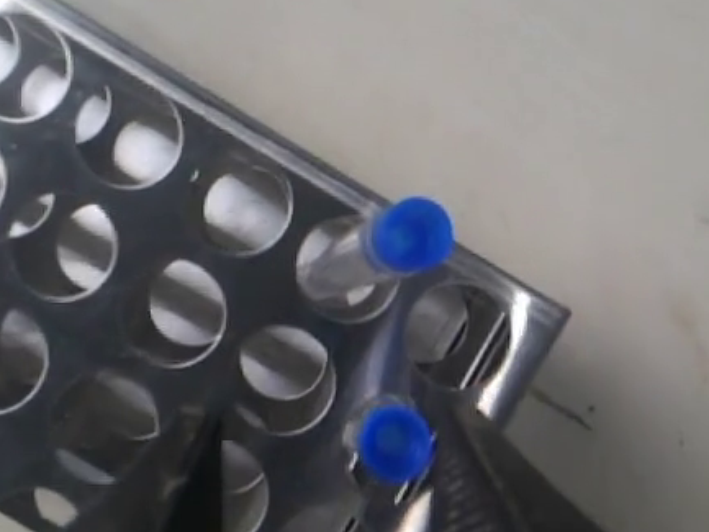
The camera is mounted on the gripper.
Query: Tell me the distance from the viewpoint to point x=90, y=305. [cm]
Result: 15.9
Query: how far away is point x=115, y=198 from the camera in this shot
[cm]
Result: 15.9
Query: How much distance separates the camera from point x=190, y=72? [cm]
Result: 24.5
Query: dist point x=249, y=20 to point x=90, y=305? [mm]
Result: 122
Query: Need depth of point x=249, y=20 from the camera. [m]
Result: 0.246
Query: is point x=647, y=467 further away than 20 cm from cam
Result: Yes.
